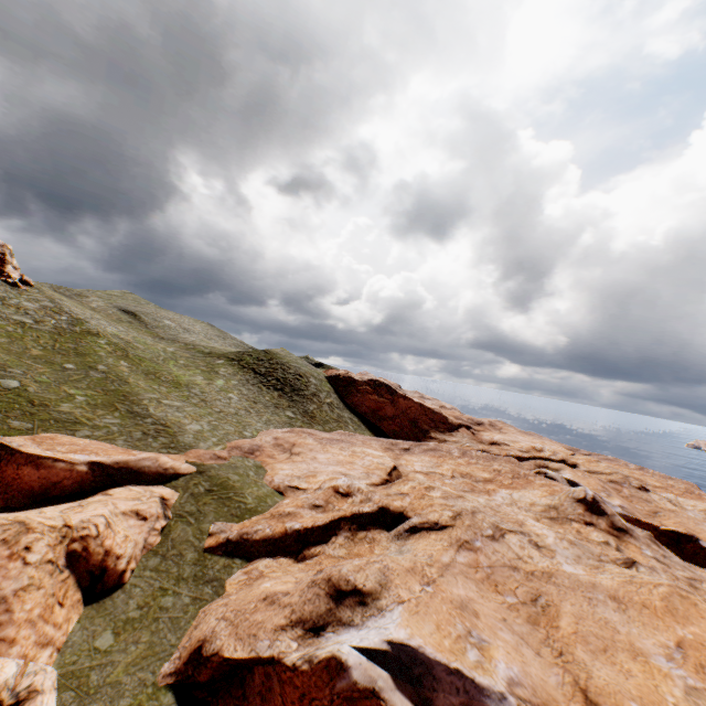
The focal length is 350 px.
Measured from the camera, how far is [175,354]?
50906 mm

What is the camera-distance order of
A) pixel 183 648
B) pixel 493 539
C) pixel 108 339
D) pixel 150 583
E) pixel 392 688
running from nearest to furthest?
pixel 392 688
pixel 183 648
pixel 150 583
pixel 493 539
pixel 108 339

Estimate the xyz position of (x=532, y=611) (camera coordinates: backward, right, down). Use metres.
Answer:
(-18.62, 9.46, 13.65)

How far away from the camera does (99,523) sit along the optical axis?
1792 cm

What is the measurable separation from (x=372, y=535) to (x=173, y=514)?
42.1 ft

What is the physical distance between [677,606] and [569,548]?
634 cm

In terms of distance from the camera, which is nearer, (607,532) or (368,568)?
(368,568)

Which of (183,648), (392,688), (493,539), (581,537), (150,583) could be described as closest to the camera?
(392,688)

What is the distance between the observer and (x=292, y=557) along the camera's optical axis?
21.4 m

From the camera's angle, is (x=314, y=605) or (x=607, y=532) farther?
(x=607, y=532)

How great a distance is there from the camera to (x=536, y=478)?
40500mm

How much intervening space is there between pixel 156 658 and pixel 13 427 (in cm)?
1893

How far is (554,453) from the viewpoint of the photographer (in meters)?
55.8

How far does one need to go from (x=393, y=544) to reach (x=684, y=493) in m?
67.5

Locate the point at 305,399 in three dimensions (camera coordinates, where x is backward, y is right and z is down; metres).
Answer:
(-50.50, -6.86, 6.71)

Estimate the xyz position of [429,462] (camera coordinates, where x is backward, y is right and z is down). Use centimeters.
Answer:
(-4153, 902, 1291)

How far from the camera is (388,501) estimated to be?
83.8ft

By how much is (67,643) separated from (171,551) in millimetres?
5887

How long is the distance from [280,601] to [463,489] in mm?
24995

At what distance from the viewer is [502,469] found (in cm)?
4172

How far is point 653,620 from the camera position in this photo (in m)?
17.9

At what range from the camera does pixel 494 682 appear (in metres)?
13.1

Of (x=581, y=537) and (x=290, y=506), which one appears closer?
(x=290, y=506)
